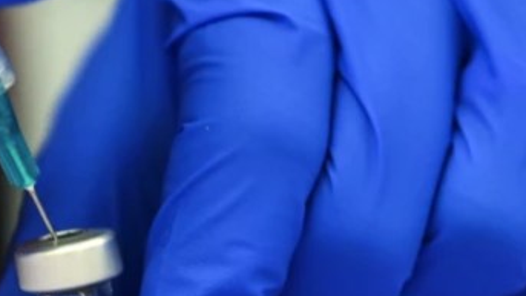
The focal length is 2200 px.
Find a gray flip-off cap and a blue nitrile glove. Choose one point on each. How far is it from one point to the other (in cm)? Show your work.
Gray flip-off cap: pixel (68, 261), depth ≈ 28.4 cm
Blue nitrile glove: pixel (351, 132), depth ≈ 29.9 cm
Offset across the image ≈ 4.2 cm
Depth offset = 29.9 − 28.4 = 1.5 cm
Straight-line distance = √(offset across the image² + depth offset²) = √(4.2² + 1.5²) = 4.5 cm
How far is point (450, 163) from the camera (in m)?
0.30
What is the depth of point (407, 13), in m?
0.31
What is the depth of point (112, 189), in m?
0.32
